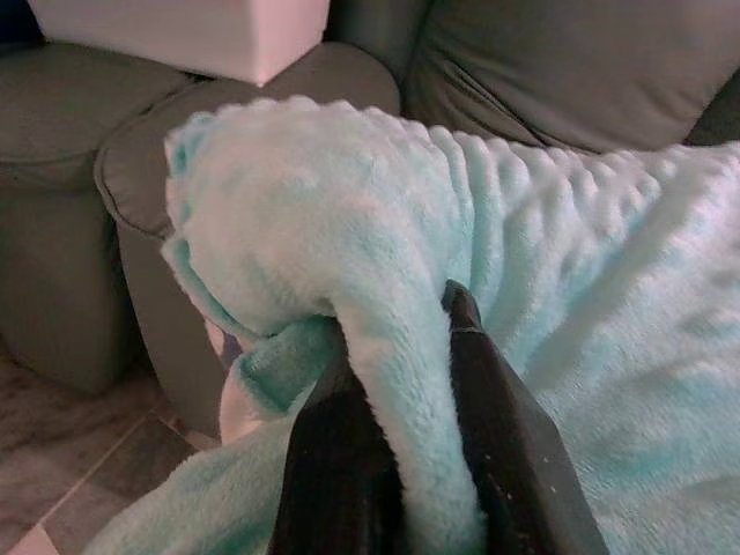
is point 106,409 nearer to camera compared to point 293,231
True or false?

false

is point 526,279 nearer to camera compared to point 311,420
True or false?

false

is point 511,128 nearer to camera compared to point 265,135
True or false?

false

Let me know the depth of point 553,379.

4 inches

